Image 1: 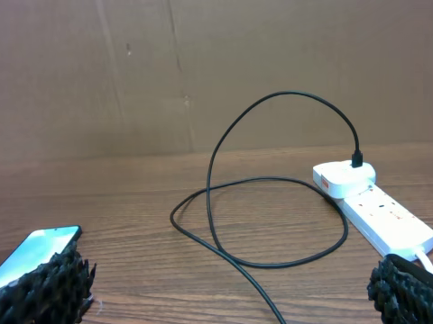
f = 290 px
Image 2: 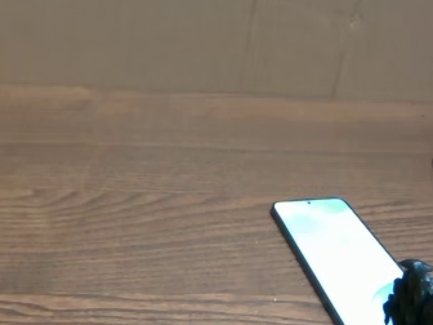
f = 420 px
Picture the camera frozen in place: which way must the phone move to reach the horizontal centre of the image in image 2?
left
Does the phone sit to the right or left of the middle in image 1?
left
